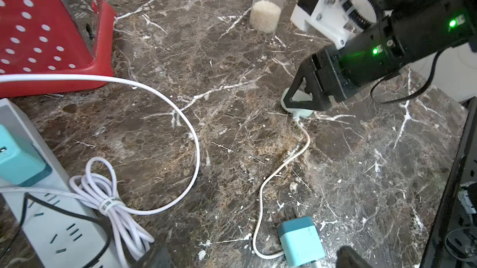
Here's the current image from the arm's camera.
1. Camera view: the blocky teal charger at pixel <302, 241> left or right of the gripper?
Right
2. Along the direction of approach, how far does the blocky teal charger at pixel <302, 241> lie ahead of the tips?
0.092m
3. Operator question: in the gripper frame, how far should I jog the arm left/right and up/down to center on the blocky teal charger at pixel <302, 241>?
Right: 0.060m, down: 0.106m
